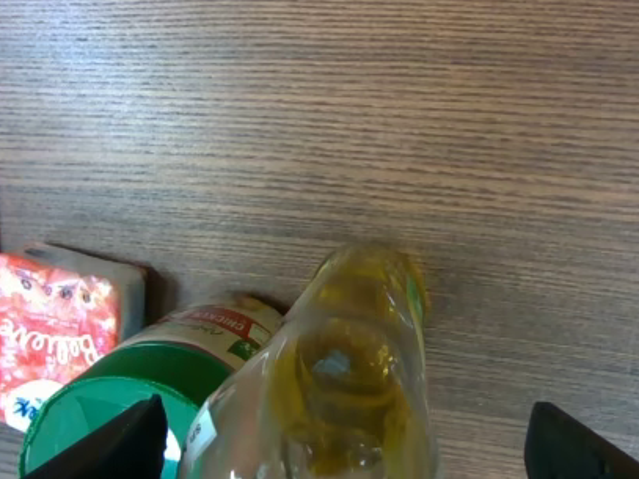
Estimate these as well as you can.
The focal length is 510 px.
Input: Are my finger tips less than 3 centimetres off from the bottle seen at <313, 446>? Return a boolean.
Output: true
